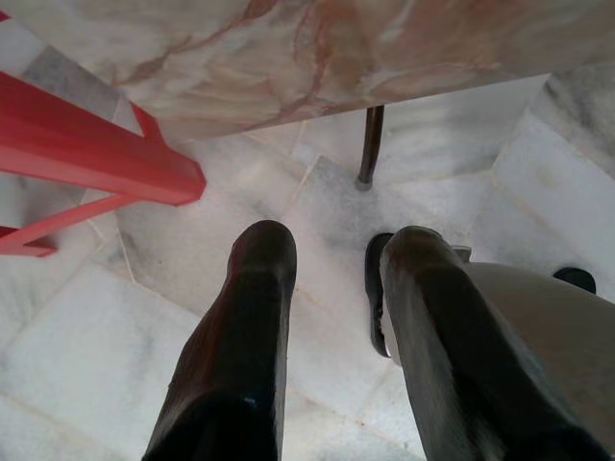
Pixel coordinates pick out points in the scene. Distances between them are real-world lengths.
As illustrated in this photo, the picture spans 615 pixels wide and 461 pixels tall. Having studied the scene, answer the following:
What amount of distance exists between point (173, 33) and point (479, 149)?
1.793 feet

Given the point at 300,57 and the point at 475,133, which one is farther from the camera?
the point at 475,133

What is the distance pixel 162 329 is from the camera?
66.4 centimetres

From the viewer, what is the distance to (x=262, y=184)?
0.649 m

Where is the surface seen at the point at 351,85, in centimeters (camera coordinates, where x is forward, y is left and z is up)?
(31.3, -3.3, 11.7)

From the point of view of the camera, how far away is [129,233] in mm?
665

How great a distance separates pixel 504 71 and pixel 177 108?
0.918 ft

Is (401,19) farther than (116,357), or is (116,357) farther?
(116,357)

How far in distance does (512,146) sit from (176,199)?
543 millimetres

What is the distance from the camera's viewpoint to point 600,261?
614 mm

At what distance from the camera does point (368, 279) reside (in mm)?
630

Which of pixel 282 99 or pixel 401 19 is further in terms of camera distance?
pixel 282 99

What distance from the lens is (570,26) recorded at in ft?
0.891

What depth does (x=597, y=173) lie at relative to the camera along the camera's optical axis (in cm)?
61.5

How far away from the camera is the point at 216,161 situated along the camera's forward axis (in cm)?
65.4

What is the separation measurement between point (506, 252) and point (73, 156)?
613 mm

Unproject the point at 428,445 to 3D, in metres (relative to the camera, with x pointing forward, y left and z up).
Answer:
(0.075, -0.023, -0.042)

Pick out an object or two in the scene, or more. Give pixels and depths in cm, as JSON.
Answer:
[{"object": "pale marble-tiled floor", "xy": [173, 260], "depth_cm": 66.0}, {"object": "red plastic stool", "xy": [86, 159], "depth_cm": 40.4}]
